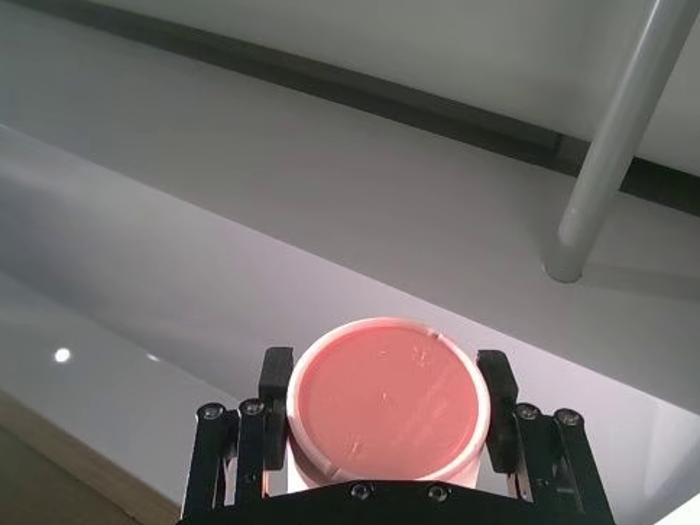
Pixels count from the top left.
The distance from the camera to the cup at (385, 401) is 142 mm.
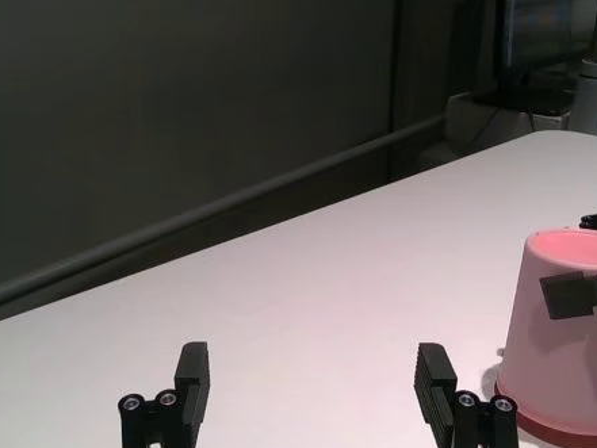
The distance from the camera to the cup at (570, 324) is 245 mm.
